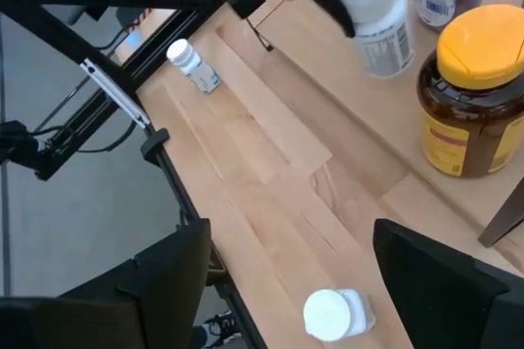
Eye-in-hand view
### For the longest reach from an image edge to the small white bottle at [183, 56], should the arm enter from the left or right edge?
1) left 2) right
2) right

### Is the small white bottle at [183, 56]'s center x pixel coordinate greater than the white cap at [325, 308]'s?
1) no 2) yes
1) no

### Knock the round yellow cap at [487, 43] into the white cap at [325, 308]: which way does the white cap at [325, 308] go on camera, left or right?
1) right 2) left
2) left

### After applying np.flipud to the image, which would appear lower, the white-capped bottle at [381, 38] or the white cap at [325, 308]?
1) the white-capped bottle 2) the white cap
1) the white-capped bottle

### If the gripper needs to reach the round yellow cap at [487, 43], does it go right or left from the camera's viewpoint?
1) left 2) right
2) right

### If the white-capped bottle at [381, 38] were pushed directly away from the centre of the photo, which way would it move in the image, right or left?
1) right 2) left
1) right

